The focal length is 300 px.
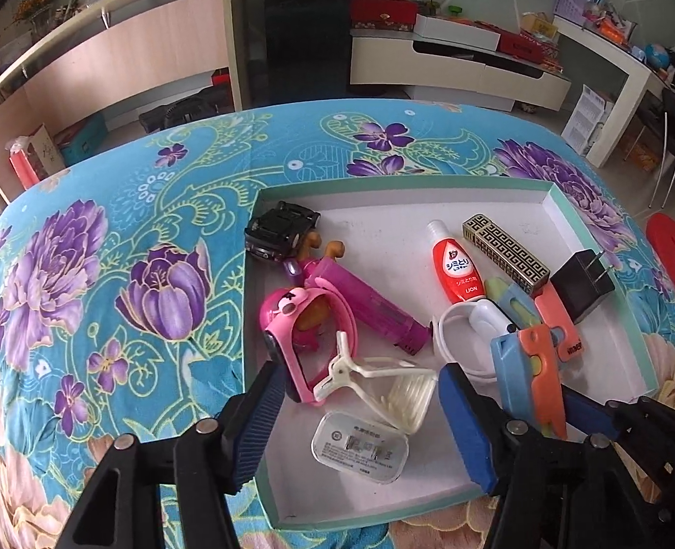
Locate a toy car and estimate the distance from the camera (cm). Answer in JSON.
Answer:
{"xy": [280, 230], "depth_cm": 19.4}

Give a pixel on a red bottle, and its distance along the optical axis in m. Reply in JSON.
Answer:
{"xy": [455, 267], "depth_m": 0.199}

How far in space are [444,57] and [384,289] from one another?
4.469ft

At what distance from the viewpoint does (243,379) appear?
0.490 feet

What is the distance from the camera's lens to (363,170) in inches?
11.27

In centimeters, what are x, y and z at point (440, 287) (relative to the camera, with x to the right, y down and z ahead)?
(7.6, 0.9, 21.2)

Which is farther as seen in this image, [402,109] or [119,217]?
[402,109]

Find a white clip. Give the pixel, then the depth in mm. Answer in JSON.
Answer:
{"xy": [383, 391], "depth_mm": 124}

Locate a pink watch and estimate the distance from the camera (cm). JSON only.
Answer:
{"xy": [305, 339], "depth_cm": 15.9}

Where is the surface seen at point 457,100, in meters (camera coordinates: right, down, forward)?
(0.605, -0.918, 1.297)

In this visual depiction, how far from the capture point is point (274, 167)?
11.25 inches

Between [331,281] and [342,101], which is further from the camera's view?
[342,101]

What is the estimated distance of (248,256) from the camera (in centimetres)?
19.9

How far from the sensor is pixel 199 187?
273 mm

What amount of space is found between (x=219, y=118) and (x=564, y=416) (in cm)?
45.7

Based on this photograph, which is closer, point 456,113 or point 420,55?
point 456,113

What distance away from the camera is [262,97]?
124.9 centimetres

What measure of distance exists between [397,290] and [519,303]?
9.0cm

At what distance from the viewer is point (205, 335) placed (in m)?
0.195

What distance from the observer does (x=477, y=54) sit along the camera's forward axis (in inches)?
41.08

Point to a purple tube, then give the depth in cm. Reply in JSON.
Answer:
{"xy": [369, 302], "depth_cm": 17.5}

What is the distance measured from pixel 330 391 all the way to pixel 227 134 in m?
0.315

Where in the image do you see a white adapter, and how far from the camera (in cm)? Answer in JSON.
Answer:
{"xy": [361, 447], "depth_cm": 11.9}
